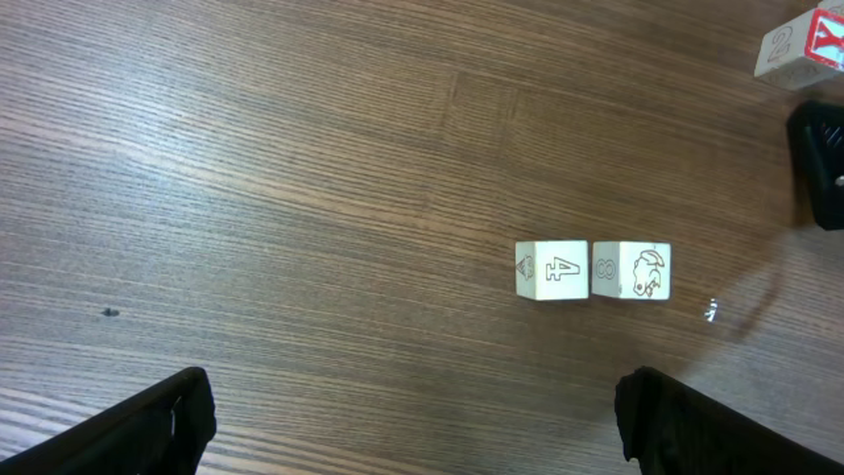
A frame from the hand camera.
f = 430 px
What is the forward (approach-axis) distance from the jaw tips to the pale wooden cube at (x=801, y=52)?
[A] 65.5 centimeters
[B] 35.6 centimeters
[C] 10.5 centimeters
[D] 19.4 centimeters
D
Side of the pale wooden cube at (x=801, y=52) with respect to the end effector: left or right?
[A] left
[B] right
B
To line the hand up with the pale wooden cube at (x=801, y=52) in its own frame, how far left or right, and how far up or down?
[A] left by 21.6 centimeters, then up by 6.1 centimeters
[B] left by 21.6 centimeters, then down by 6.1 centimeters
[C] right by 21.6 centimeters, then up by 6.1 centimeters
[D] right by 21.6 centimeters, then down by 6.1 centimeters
C
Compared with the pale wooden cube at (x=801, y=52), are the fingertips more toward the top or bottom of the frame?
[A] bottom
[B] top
A
